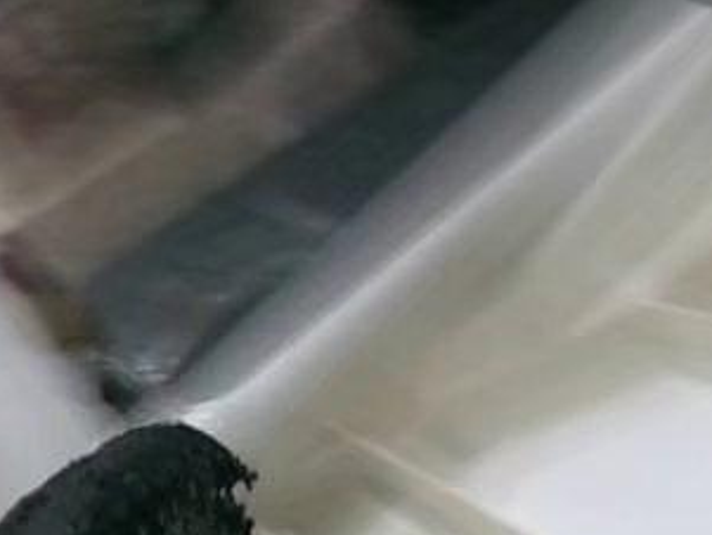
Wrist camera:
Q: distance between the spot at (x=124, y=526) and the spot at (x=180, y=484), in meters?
roughly 0.012 m
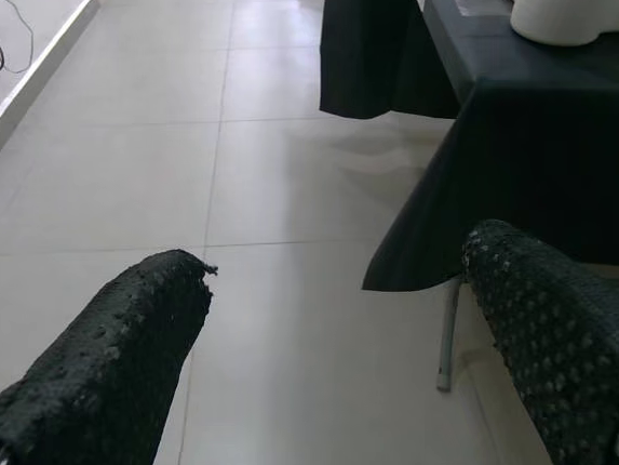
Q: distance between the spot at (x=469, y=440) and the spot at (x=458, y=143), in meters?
roughly 0.685 m
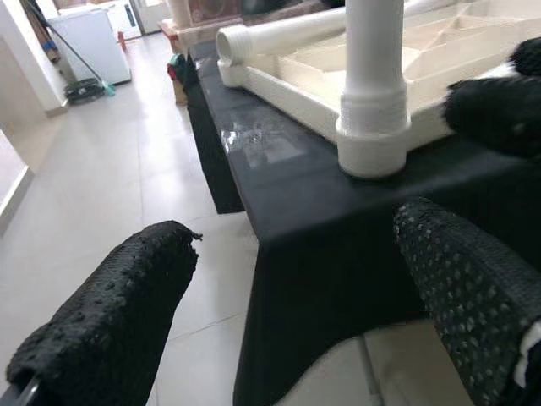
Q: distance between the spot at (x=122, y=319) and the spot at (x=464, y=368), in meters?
roughly 0.069 m
